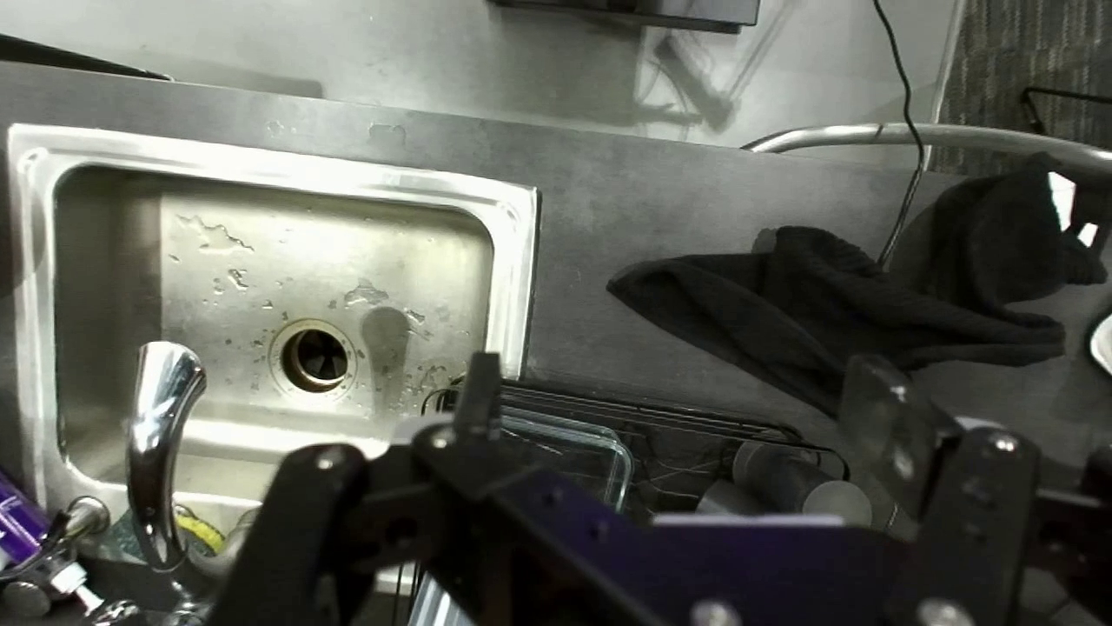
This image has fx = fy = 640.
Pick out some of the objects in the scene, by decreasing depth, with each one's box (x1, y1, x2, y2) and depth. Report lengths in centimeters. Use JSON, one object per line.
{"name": "stainless steel sink", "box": [8, 125, 538, 530], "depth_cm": 80.6}
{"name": "black wire dish rack", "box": [365, 378, 850, 626], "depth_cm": 67.6}
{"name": "clear glass container", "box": [408, 407, 633, 626], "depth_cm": 65.7}
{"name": "black cloth towel", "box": [607, 159, 1106, 416], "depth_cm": 63.7}
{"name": "chrome faucet", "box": [126, 341, 254, 624], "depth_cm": 52.4}

